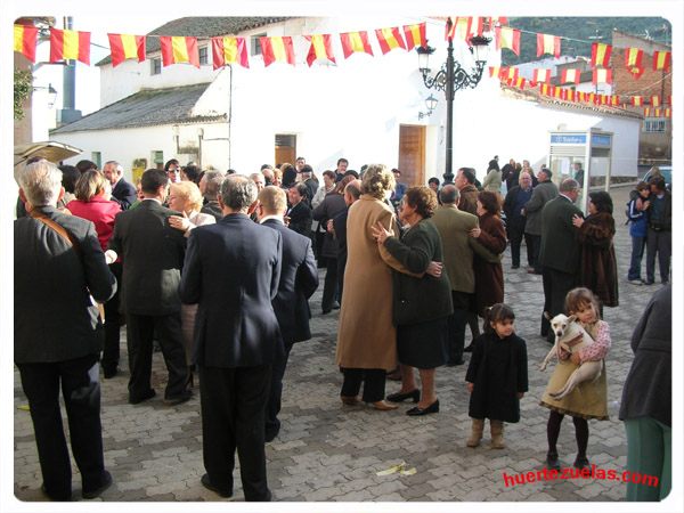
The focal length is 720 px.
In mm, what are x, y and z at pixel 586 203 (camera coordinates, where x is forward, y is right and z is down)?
(15129, 5114, -1109)

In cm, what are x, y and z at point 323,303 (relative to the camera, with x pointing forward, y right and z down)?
(926, -24, 61)

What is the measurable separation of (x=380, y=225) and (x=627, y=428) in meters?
2.51

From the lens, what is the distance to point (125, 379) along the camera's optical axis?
6.62 m

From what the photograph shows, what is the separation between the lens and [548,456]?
4747mm

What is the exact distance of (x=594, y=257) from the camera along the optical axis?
24.5ft

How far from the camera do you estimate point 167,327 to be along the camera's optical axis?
588cm

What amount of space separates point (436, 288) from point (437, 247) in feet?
1.10

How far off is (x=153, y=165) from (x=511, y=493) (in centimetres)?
1879

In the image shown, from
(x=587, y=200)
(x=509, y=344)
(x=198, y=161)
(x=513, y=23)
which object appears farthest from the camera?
(x=513, y=23)

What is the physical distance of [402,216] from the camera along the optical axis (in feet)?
19.0

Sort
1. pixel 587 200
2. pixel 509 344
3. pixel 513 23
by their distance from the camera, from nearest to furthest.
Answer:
pixel 509 344 < pixel 587 200 < pixel 513 23

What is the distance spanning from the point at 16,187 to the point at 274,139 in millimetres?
13363

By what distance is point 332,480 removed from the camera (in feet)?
15.0

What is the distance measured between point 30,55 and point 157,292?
713cm

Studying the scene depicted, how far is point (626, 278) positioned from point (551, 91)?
39.7 ft

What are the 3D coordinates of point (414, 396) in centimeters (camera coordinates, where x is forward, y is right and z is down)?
(607, 61, 117)

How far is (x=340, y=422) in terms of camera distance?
561 centimetres

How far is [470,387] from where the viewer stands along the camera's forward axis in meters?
5.04

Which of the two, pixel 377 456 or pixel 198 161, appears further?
pixel 198 161

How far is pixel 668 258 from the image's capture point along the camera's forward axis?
11.7 meters

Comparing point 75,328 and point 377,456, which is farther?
point 377,456

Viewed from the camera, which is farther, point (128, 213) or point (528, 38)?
point (528, 38)
